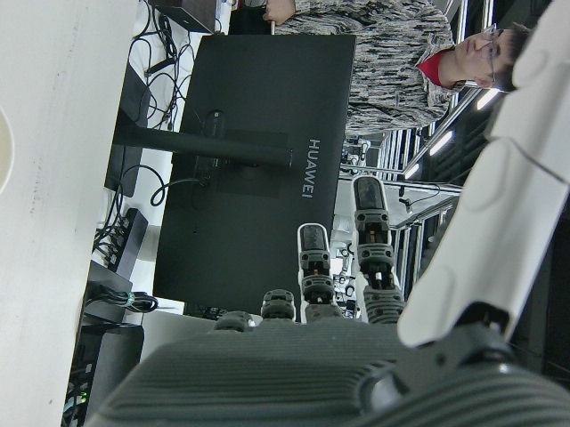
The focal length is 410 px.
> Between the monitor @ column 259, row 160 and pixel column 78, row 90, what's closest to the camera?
pixel column 78, row 90
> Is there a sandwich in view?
No, there is no sandwich in view.
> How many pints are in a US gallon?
There are eight pints in a US gallon.
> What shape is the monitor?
The monitor is rectangular.
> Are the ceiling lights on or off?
Switched on
